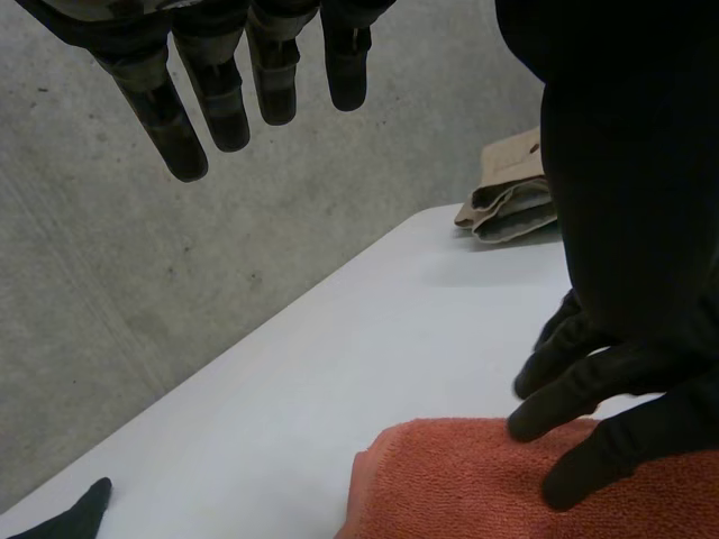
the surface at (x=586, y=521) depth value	20 centimeters
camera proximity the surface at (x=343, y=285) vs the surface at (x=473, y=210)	the surface at (x=473, y=210)
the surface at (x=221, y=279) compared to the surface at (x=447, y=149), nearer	the surface at (x=221, y=279)
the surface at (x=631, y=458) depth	16 centimeters
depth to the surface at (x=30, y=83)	54 centimeters
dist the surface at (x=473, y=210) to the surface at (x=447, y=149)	50 centimeters
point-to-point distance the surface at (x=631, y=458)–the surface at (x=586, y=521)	6 centimeters
